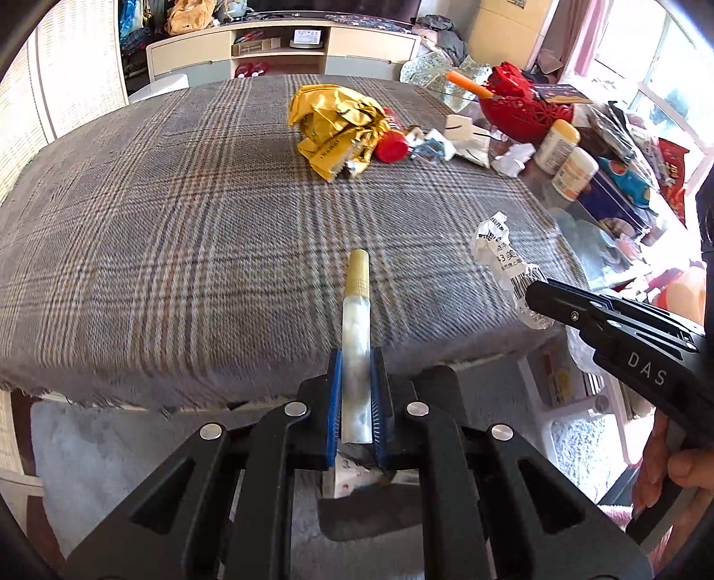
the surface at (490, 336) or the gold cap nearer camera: The gold cap
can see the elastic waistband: False
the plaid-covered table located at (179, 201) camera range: 194 millimetres
